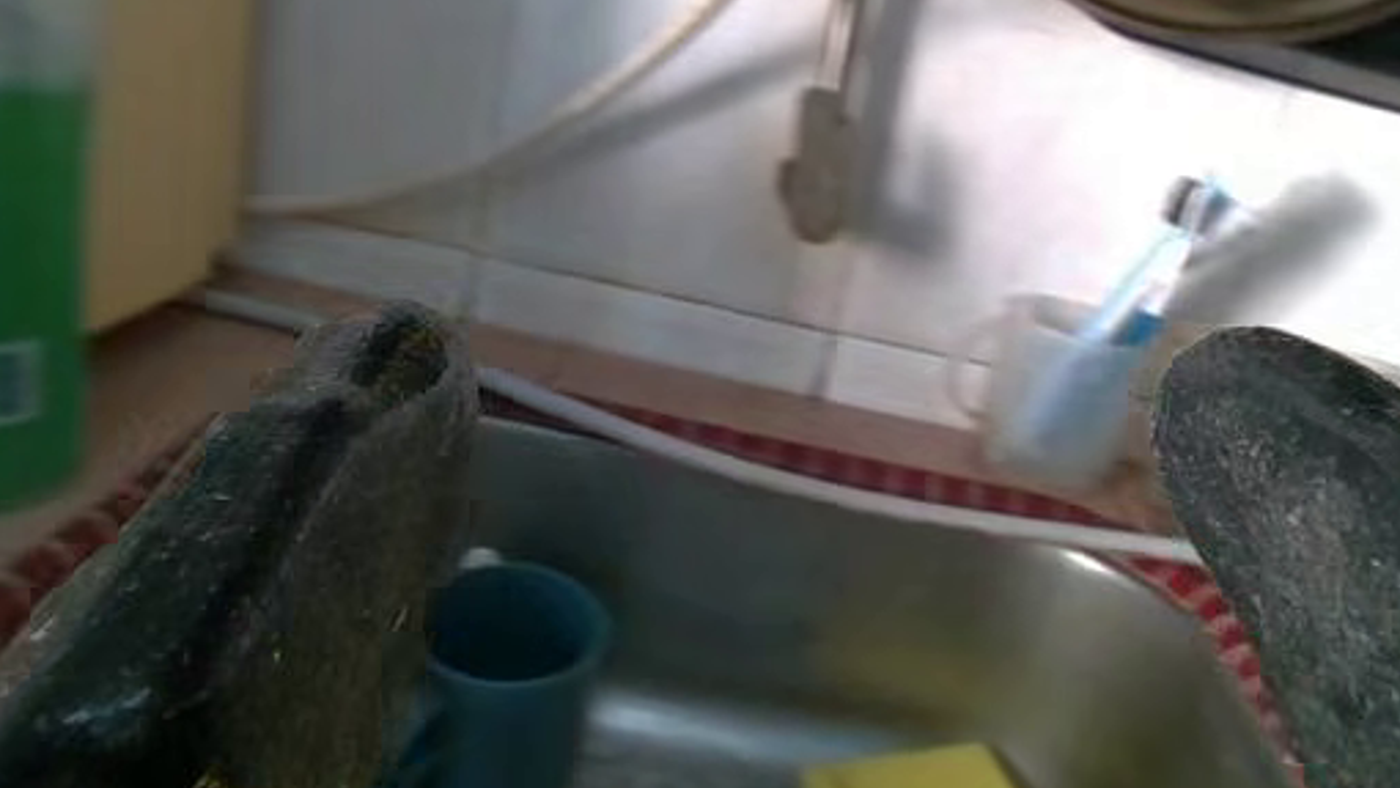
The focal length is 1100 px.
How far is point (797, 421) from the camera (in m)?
0.550
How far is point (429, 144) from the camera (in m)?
0.565
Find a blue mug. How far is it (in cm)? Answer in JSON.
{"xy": [506, 696], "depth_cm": 42.0}
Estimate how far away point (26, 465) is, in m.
0.347
